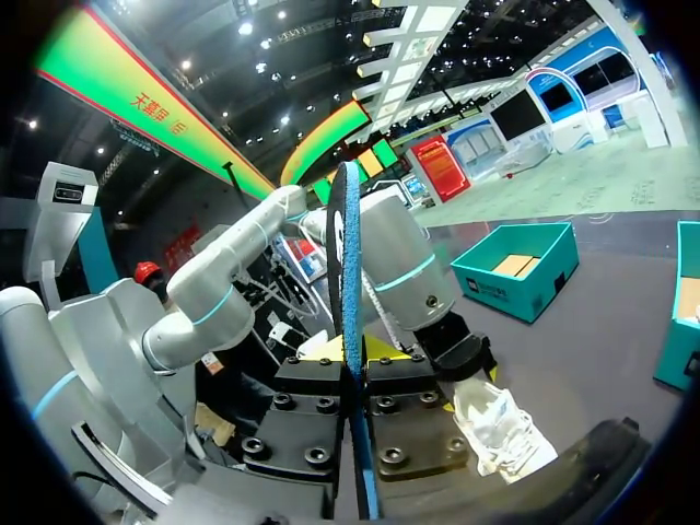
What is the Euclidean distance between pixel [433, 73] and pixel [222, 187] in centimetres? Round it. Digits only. 873
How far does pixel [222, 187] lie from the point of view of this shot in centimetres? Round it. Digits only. 705
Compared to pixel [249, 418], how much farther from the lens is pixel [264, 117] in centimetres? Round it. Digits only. 499
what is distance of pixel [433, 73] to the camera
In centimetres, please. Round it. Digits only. 630
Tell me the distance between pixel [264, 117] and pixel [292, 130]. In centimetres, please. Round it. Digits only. 143
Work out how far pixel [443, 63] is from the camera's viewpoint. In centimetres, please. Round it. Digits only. 586
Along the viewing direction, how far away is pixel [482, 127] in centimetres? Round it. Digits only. 647
